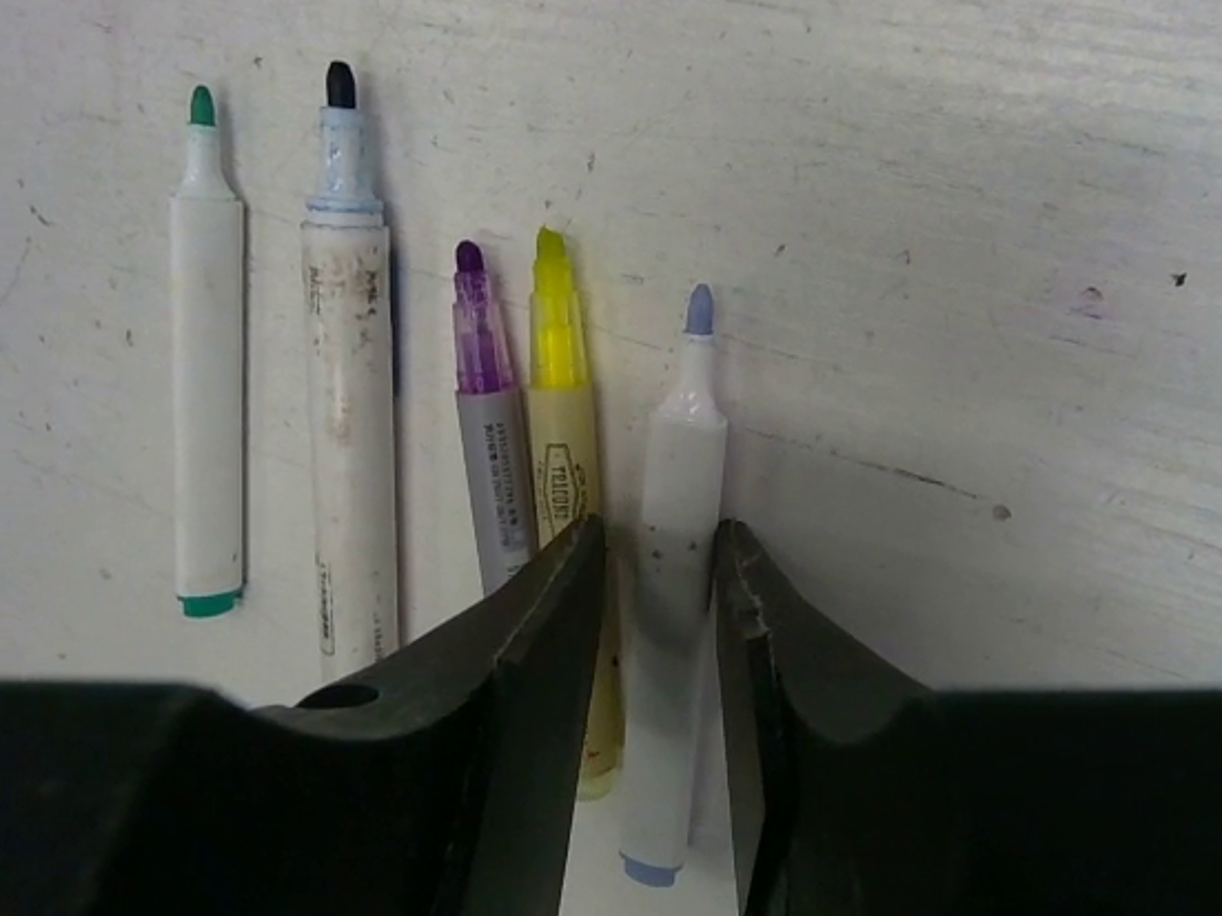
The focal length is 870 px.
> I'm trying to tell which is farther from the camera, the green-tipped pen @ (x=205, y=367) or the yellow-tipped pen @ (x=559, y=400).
The green-tipped pen, I'd say.
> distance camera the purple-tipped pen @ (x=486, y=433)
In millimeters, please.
The camera is 152mm from the purple-tipped pen @ (x=486, y=433).
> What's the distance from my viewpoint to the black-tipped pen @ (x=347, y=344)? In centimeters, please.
Roughly 15cm from the viewpoint.
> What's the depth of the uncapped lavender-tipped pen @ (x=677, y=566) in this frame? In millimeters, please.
Looks like 149mm.
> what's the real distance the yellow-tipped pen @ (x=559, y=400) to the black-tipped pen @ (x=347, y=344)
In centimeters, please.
~4cm
